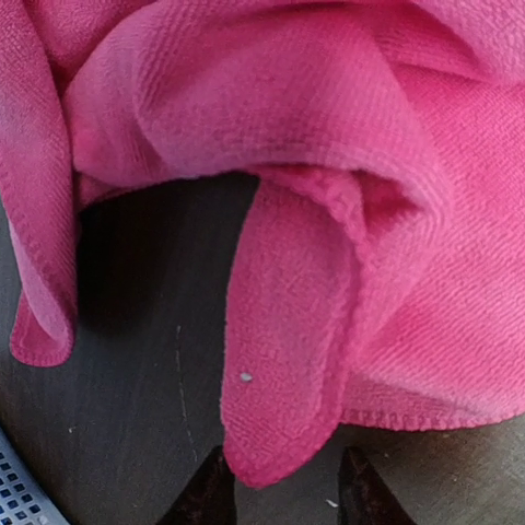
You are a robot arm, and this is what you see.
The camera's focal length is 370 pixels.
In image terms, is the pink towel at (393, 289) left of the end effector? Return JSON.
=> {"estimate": false}
